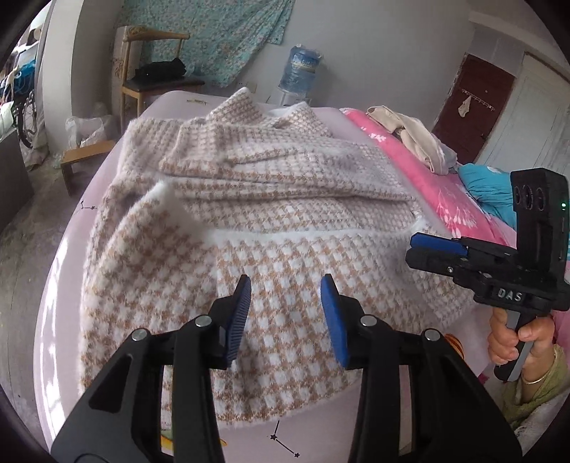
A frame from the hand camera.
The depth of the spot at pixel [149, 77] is 75.2 centimeters.
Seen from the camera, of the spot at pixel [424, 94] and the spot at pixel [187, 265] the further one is the spot at pixel [424, 94].
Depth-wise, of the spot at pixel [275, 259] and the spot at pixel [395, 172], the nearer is the spot at pixel [275, 259].
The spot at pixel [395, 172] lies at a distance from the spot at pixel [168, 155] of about 39.4 centimeters.
